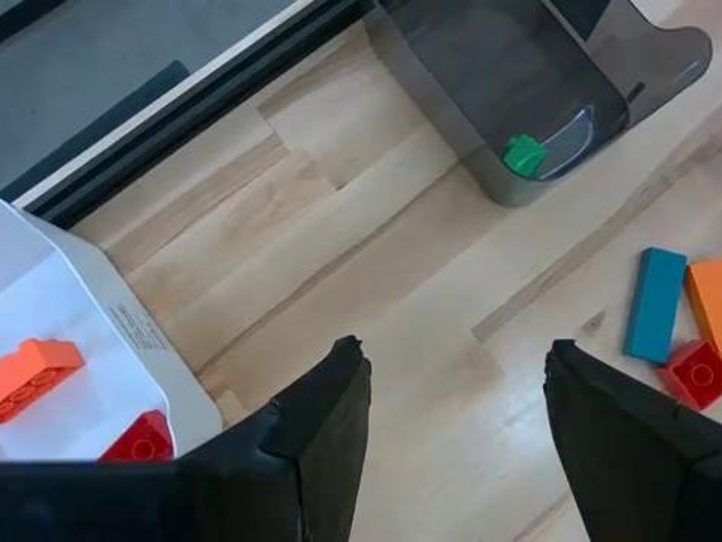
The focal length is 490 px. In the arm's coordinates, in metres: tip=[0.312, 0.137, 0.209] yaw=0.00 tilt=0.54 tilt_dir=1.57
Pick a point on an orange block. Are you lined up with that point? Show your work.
Orange block: at (30, 371)
Spot straight below the gripper: (431, 367)
Gap right in the image ≈ -0.238 m
Gap up in the image ≈ -0.002 m
Image right, in the arm's axes = (cos(yaw), sin(yaw)) = (cos(0.00), sin(0.00)) = (1.000, 0.000)
Image up, in the arm's axes = (-sin(yaw), cos(yaw)) = (0.000, 1.000)
Move = gap right · image right + gap up · image up = -0.238 · (1.000, 0.000) + (-0.002) · (0.000, 1.000) = (-0.238, -0.002) m
Target = tip + move = (0.312, 0.137) + (-0.238, -0.002) = (0.074, 0.135) m
Length of the move = √((-0.238)² + (-0.002)²) = 0.238 m
Lined up (within 0.02 m)? 0.238 ≥ 0.02, so no
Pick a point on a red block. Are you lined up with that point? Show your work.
Red block: at (697, 375)
Spot straight below the gripper: (431, 367)
Gap right in the image ≈ 0.166 m
Gap up in the image ≈ -0.007 m
Image right, in the arm's axes = (cos(yaw), sin(yaw)) = (cos(0.00), sin(0.00)) = (1.000, 0.000)
Image up, in the arm's axes = (-sin(yaw), cos(yaw)) = (0.000, 1.000)
Move = gap right · image right + gap up · image up = 0.166 · (1.000, 0.000) + (-0.007) · (0.000, 1.000) = (0.166, -0.007) m
Target = tip + move = (0.312, 0.137) + (0.166, -0.007) = (0.478, 0.130) m
Length of the move = √(0.166² + (-0.007)²) = 0.166 m
Lined up (within 0.02 m)? 0.166 ≥ 0.02, so no
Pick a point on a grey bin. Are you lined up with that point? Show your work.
Grey bin: at (552, 70)
Spot straight below the gripper: (431, 367)
Gap right in the image ≈ 0.090 m
Gap up in the image ≈ 0.211 m
Image right, in the arm's axes = (cos(yaw), sin(yaw)) = (cos(0.00), sin(0.00)) = (1.000, 0.000)
Image up, in the arm's axes = (-sin(yaw), cos(yaw)) = (0.000, 1.000)
Move = gap right · image right + gap up · image up = 0.090 · (1.000, 0.000) + 0.211 · (0.000, 1.000) = (0.090, 0.211) m
Target = tip + move = (0.312, 0.137) + (0.090, 0.211) = (0.402, 0.348) m
Length of the move = √(0.090² + 0.211²) = 0.229 m
Lined up (within 0.02 m)? 0.229 ≥ 0.02, so no
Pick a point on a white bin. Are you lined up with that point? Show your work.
White bin: at (27, 285)
Spot straight below the gripper: (431, 367)
Gap right in the image ≈ -0.276 m
Gap up in the image ≈ 0.056 m
Image right, in the arm's axes = (cos(yaw), sin(yaw)) = (cos(0.00), sin(0.00)) = (1.000, 0.000)
Image up, in the arm's axes = (-sin(yaw), cos(yaw)) = (0.000, 1.000)
Move = gap right · image right + gap up · image up = -0.276 · (1.000, 0.000) + 0.056 · (0.000, 1.000) = (-0.276, 0.056) m
Target = tip + move = (0.312, 0.137) + (-0.276, 0.056) = (0.036, 0.193) m
Length of the move = √((-0.276)² + 0.056²) = 0.282 m
Lined up (within 0.02 m)? 0.282 ≥ 0.02, so no
